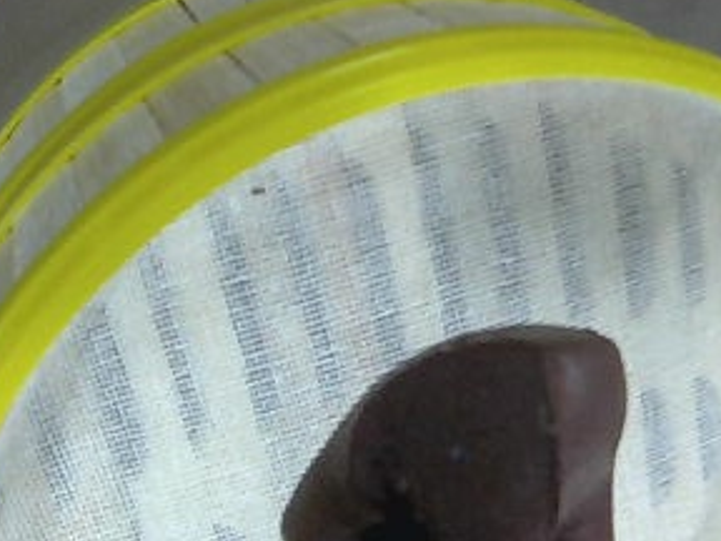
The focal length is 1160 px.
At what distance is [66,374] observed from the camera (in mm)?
221

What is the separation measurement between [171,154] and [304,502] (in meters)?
0.059

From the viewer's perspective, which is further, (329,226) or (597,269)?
(597,269)

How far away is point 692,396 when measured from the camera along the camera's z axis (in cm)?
26.7

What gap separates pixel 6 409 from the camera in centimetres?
18.6

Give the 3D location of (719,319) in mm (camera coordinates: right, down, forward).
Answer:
(80, 11, 260)

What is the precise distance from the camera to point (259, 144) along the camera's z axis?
0.599 feet

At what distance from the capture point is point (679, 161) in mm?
239

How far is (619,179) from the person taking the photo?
239 millimetres

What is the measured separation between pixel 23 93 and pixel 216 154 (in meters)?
0.124

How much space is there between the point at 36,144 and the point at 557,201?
109 mm

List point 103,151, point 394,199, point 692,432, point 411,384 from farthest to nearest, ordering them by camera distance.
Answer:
point 692,432
point 394,199
point 103,151
point 411,384

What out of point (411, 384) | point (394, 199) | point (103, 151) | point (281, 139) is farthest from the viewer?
point (394, 199)

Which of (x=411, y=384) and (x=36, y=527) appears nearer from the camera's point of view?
(x=411, y=384)

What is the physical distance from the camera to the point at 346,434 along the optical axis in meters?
0.155

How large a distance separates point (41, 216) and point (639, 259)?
12.4 centimetres

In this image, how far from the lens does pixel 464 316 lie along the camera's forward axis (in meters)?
0.243

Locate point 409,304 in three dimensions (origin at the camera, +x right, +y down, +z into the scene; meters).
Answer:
(0.010, 0.007, 0.239)

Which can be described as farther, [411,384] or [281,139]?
[281,139]

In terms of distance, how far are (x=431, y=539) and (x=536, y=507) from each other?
1.4cm

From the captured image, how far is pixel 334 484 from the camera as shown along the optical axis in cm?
15.6

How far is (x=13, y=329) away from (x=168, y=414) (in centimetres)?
5.6

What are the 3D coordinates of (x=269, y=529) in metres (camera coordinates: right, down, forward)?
(-0.019, 0.055, 0.250)
